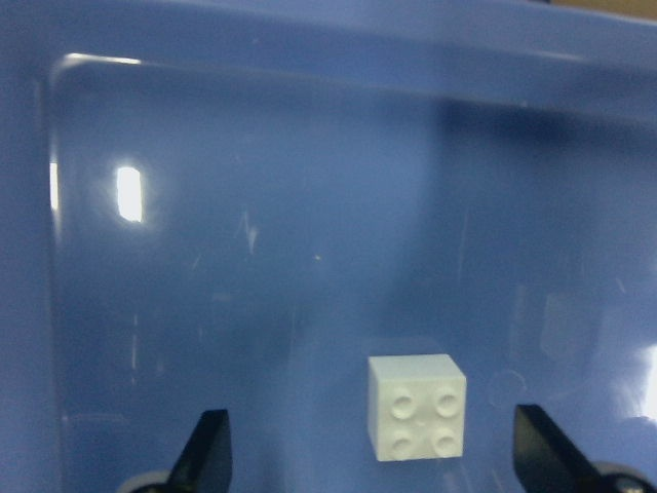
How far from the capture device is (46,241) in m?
0.161

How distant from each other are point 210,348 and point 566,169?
0.489 feet

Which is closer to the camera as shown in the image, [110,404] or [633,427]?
[110,404]

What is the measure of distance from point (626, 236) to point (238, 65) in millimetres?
160

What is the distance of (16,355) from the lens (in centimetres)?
15.6

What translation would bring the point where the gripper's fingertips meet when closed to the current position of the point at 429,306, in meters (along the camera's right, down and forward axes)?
(0.026, -0.035, 0.024)

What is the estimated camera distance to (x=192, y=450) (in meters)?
0.122

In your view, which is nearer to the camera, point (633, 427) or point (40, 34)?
point (40, 34)

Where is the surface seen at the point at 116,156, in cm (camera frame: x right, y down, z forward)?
(-7.2, -3.1, 16.1)

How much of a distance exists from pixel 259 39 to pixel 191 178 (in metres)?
0.052

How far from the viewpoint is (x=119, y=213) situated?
0.165 m

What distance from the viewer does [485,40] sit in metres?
0.136

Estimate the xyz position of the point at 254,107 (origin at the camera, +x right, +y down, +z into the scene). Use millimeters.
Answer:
(-26, -48, 162)

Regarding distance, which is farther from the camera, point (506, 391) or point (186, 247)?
point (506, 391)

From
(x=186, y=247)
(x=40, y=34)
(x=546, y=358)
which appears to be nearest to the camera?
(x=40, y=34)

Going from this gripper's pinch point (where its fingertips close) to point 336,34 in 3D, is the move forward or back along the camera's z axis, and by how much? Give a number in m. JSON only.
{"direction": "back", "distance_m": 0.026}

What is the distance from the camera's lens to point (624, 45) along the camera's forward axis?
0.461 feet

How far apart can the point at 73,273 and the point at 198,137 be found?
0.065 metres

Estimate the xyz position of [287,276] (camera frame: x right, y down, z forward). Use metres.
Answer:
(-0.016, 0.010, 0.176)

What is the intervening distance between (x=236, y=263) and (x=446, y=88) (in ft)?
0.313

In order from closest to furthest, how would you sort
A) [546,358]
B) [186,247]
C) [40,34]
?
[40,34], [186,247], [546,358]

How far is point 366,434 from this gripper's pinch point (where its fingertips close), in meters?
0.038

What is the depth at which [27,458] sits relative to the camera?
0.544 ft

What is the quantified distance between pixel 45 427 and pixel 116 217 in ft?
0.266

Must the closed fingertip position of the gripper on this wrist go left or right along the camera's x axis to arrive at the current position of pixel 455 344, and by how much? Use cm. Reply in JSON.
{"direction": "right", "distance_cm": 3.7}

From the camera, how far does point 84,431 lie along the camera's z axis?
0.180 meters

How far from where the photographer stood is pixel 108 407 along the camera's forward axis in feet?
0.588
